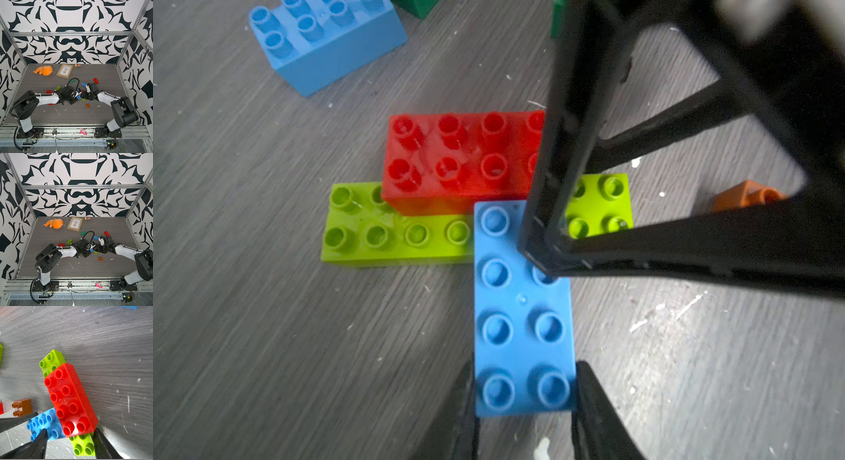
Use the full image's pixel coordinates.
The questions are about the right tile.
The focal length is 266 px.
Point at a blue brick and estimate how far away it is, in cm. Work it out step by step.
Position in the image: (522, 313)
Endpoints: (474, 309), (570, 307)
Size in pixels = √((570 - 474)² + (309 - 307)²) = 96 px
Physical size ≈ 3.1 cm
Depth = focal length × physical size / size in pixels = 266 × 3.1 / 96 = 8.6 cm
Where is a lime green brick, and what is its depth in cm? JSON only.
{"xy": [390, 243], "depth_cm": 10.3}
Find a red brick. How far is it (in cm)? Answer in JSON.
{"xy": [464, 160], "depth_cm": 9.7}
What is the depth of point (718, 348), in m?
0.120
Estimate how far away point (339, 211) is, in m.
0.106
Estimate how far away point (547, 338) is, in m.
0.082
